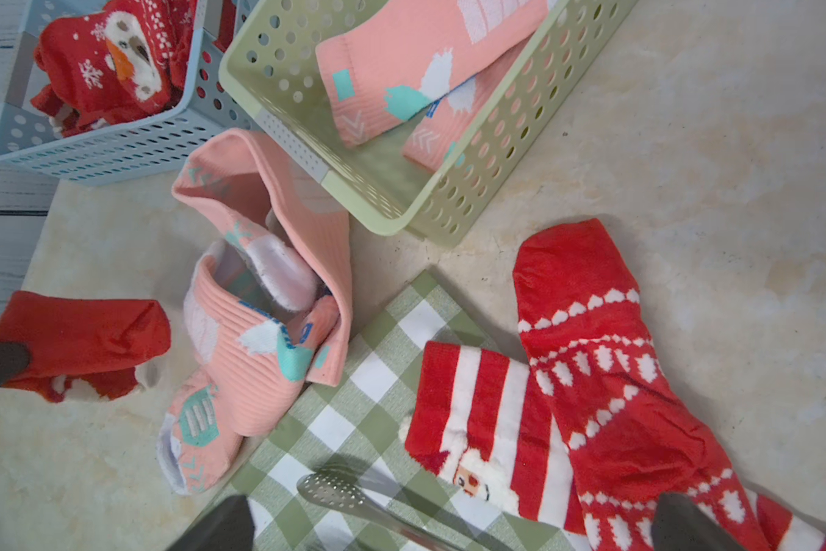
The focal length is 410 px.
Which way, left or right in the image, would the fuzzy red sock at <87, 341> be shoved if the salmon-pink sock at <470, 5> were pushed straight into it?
left
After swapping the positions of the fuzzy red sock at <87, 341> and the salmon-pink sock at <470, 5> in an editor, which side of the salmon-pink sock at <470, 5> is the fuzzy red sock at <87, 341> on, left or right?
right
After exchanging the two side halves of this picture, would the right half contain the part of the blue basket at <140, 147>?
yes
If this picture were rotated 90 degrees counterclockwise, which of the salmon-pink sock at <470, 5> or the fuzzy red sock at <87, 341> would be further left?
the salmon-pink sock
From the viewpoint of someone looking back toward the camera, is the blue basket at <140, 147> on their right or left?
right
